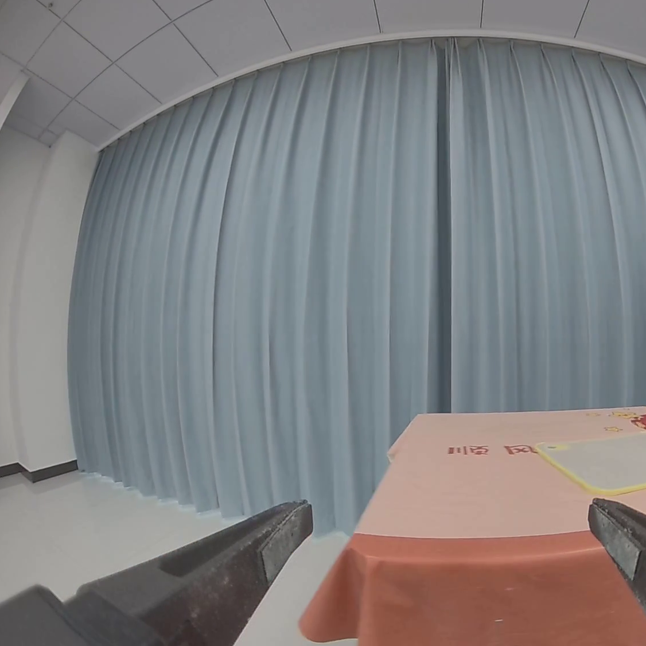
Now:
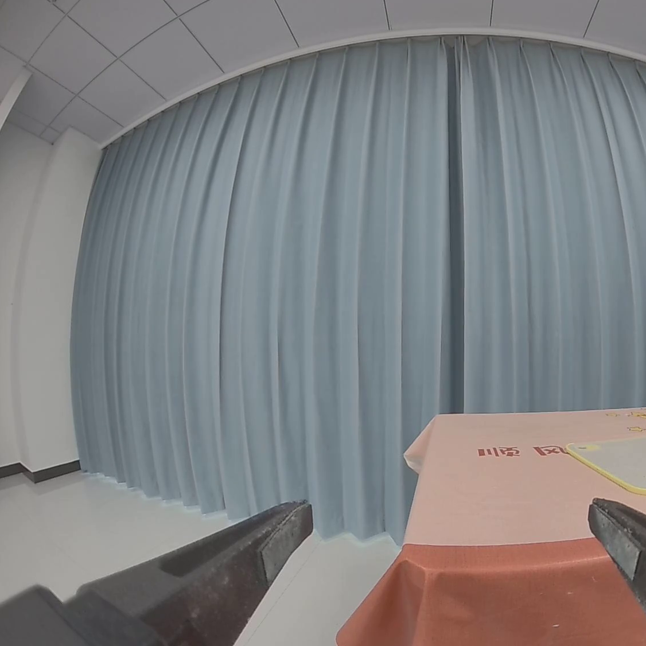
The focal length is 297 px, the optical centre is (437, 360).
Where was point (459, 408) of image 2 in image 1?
[446, 409]
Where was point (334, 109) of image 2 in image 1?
[325, 112]
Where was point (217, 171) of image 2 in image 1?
[211, 174]
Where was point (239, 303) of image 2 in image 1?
[232, 304]
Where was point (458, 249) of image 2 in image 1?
[446, 250]
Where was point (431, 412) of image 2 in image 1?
[416, 412]
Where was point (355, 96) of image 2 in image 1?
[347, 99]
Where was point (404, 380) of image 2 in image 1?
[393, 380]
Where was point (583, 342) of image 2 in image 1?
[570, 343]
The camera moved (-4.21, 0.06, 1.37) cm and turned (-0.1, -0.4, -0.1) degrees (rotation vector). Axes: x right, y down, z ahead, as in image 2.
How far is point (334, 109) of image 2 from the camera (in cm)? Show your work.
Match in image 1: (325, 112)
Lens distortion: too large to triangulate
Estimated depth ~ 124.4 cm
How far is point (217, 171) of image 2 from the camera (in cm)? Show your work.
Match in image 1: (211, 174)
Lens distortion: too large to triangulate
Estimated depth ~ 129.8 cm
